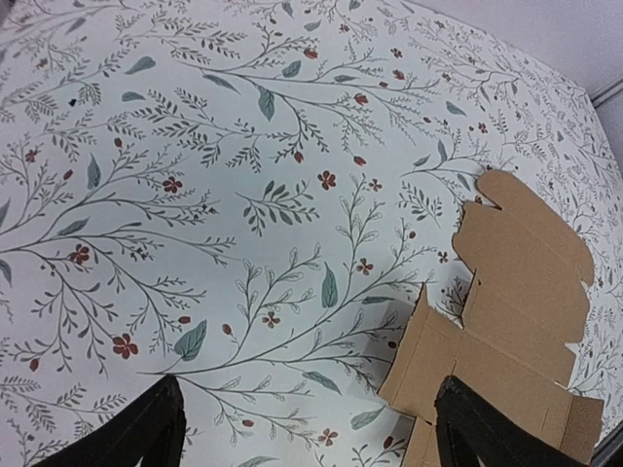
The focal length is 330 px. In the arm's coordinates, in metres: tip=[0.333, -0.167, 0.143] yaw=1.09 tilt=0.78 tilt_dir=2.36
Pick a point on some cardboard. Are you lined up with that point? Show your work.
Cardboard: at (529, 262)
Spot straight below the gripper: (254, 358)
Gap right in the image: about 0.306 m
Gap up in the image: about 0.083 m
Image right, in the arm's axes = (cos(yaw), sin(yaw)) = (cos(1.09), sin(1.09)) = (0.462, 0.887)
Image up, in the arm's axes = (-sin(yaw), cos(yaw)) = (-0.887, 0.462)
Move = gap right * image right + gap up * image up = 0.306 * (0.462, 0.887) + 0.083 * (-0.887, 0.462) = (0.068, 0.310) m
Goal = tip + move = (0.333, -0.167) + (0.068, 0.310) = (0.401, 0.143) m
Distance to move = sqrt(0.068^2 + 0.310^2) = 0.317 m
Lined up (within 0.02 m)? 0.317 >= 0.02, so no
